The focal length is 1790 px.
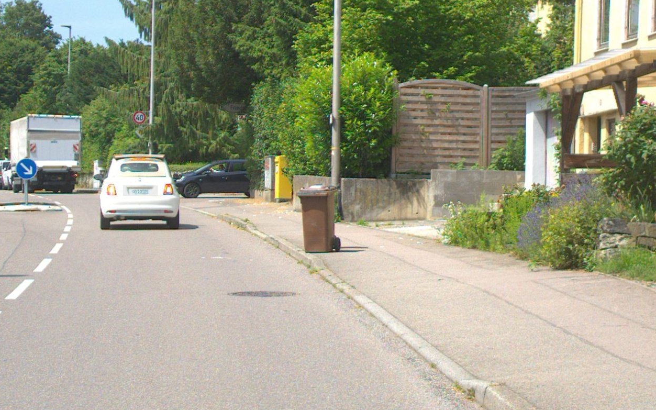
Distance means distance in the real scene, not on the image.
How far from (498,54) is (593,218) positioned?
22.4 metres

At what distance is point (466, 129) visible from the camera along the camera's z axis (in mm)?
37062

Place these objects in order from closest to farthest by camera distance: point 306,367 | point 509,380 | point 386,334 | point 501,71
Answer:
point 509,380 < point 306,367 < point 386,334 < point 501,71

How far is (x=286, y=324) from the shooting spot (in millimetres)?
16080

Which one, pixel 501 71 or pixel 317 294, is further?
pixel 501 71

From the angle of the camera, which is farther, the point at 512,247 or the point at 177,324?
the point at 512,247

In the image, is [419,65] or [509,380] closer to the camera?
[509,380]

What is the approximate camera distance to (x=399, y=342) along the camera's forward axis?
14557 millimetres

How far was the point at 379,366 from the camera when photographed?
12.9 meters

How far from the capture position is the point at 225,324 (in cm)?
1600

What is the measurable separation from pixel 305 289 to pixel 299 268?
10.7 feet

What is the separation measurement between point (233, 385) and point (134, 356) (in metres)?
1.81

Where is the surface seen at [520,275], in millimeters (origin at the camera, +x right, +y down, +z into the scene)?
(2062, 755, 19380)

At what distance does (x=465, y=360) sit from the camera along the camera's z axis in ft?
42.3

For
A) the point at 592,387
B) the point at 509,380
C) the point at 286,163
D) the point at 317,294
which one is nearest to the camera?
the point at 592,387

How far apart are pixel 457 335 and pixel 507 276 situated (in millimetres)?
5182

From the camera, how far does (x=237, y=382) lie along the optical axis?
12.1 m

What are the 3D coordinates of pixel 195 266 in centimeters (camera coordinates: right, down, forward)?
(-177, 81, 2399)

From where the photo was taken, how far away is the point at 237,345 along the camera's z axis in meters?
14.3

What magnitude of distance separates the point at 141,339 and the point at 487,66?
90.8 ft

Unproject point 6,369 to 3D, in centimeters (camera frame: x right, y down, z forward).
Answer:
(-226, 115, 1257)

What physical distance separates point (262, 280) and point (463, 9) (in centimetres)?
2176

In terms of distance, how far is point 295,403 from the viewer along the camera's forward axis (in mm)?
11026
